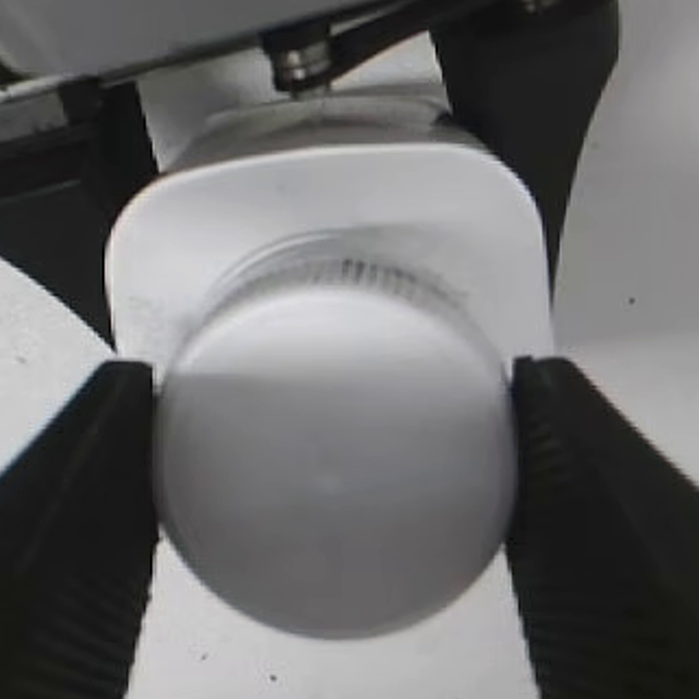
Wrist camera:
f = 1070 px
**Question:** What about the white cap at (332, 460), within 2.3cm of the jaw tips?
**Answer:** Yes

